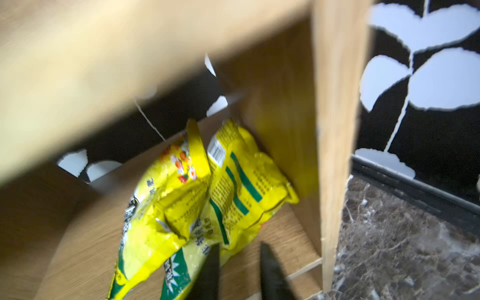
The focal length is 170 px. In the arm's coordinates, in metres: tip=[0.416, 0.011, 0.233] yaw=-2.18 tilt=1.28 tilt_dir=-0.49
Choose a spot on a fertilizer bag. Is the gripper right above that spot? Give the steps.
Fertilizer bag: at (208, 194)
Where the gripper would land: (264, 273)
Gap right in the picture ~ -0.030 m
Gap up in the picture ~ 0.045 m
Picture right, in the arm's axes = (cos(yaw), sin(yaw)) = (cos(-2.18), sin(-2.18)) = (-0.572, -0.820)
Picture up, in the arm's axes = (-sin(yaw), cos(yaw)) = (0.820, -0.572)
Move = gap right * picture right + gap up * picture up = -0.030 * (-0.572, -0.820) + 0.045 * (0.820, -0.572) = (0.054, -0.001) m
New position = tip + move = (0.416, 0.011) + (0.054, -0.001) = (0.470, 0.010) m
Distance to move = sqrt(0.054**2 + (-0.001)**2) = 0.054 m
Lined up (within 0.02 m)? 0.054 >= 0.02, so no
